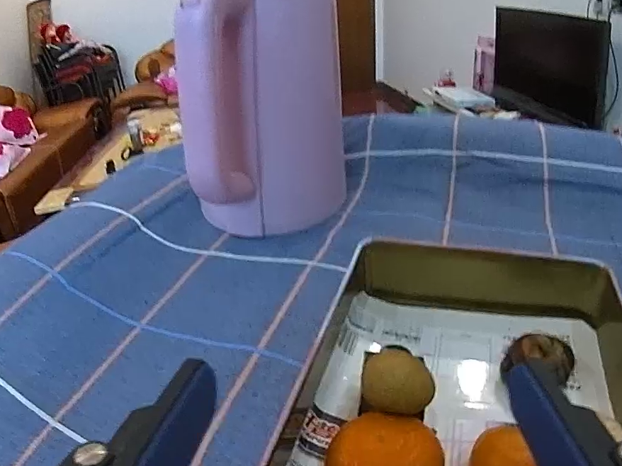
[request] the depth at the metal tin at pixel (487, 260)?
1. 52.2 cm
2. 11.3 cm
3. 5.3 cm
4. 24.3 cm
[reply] 4
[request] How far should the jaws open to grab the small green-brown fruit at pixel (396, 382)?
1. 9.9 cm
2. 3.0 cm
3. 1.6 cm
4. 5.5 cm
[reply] 2
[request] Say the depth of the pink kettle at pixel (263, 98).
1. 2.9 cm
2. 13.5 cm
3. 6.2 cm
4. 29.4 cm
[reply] 4
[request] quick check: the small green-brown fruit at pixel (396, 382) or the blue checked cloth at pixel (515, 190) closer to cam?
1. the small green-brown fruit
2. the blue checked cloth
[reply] 1
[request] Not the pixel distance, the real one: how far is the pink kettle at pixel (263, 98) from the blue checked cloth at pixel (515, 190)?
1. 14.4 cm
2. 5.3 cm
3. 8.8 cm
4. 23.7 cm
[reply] 4
